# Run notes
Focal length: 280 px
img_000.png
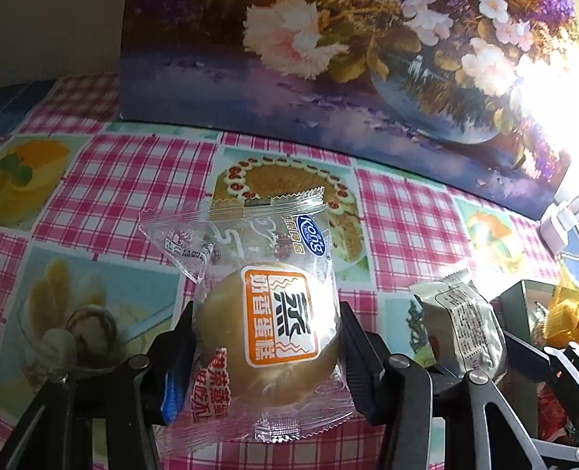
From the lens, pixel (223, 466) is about 106 millimetres away.
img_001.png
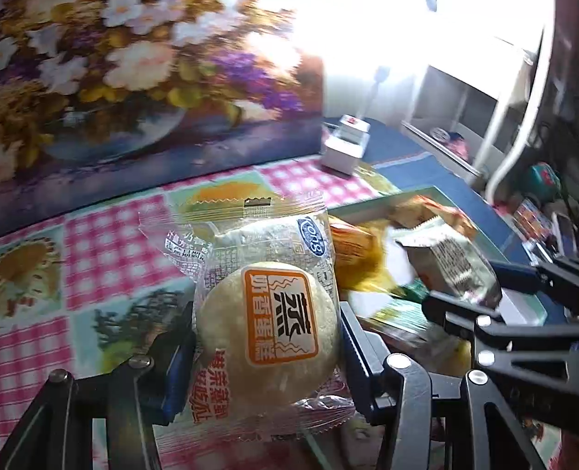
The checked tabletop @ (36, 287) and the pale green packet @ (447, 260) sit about 335 millimetres from each other.
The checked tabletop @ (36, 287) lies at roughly 183 millimetres from the camera.
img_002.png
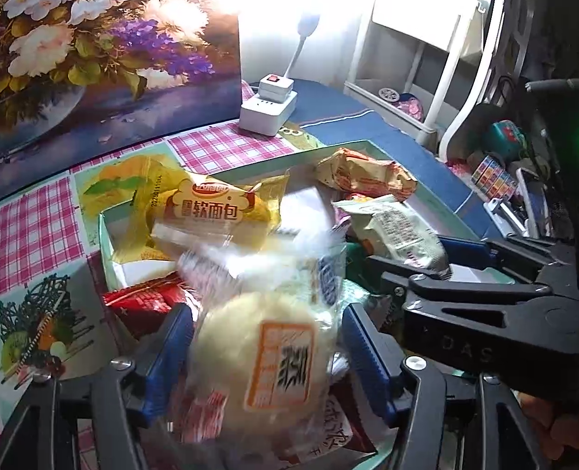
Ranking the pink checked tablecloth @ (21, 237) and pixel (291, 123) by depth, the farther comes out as pixel (291, 123).
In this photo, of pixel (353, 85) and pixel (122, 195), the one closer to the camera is pixel (122, 195).
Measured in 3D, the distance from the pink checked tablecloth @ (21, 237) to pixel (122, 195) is 114 millimetres.
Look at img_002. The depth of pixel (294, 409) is 83 millimetres.
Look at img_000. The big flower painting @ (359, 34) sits 190 millimetres from the camera.
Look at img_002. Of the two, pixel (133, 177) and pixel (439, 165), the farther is pixel (439, 165).
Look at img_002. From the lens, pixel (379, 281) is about 157 millimetres away.
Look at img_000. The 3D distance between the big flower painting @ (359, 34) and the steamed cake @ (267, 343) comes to 239 millimetres.
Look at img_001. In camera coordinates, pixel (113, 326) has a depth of 183 millimetres.
